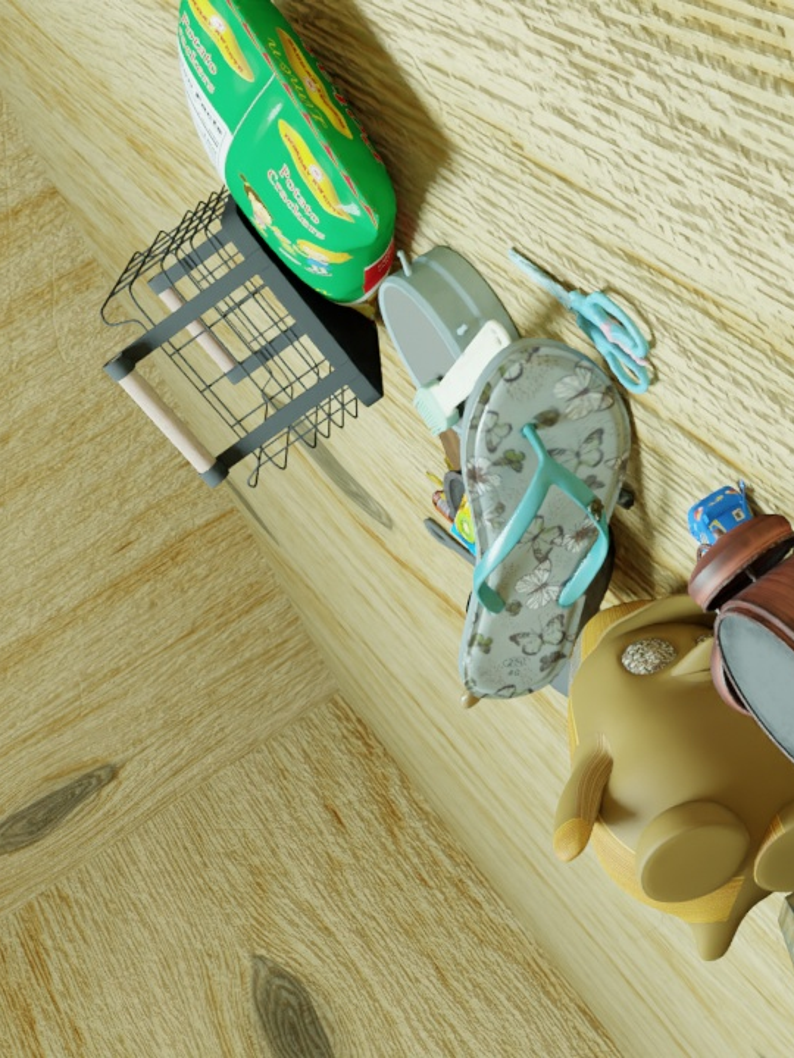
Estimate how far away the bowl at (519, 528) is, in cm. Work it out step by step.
Edges: (570, 471), (486, 609)
Physical size across the view ≈ 11.0 cm
Size in pixels = sqrt((570 - 486)^2 + (609 - 471)^2) = 162 px
Focal length ≈ 1350 px
Distance = focal length * physical size / size in pixels = 1350 * 11.0 / 162 = 91.7 cm
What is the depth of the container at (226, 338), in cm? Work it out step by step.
Edges: (149, 246), (325, 437)
Physical size across the view ≈ 19.2 cm
Size in pixels = sqrt((325 - 149)^2 + (437 - 246)^2) = 260 px
Distance = focal length * physical size / size in pixels = 1350 * 19.2 / 260 = 99.7 cm
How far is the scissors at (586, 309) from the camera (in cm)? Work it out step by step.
Edges: (516, 249), (645, 392)
Physical size across the view ≈ 10.3 cm
Size in pixels = sqrt((645 - 516)^2 + (392 - 249)^2) = 193 px
Distance = focal length * physical size / size in pixels = 1350 * 10.3 / 193 = 72.0 cm
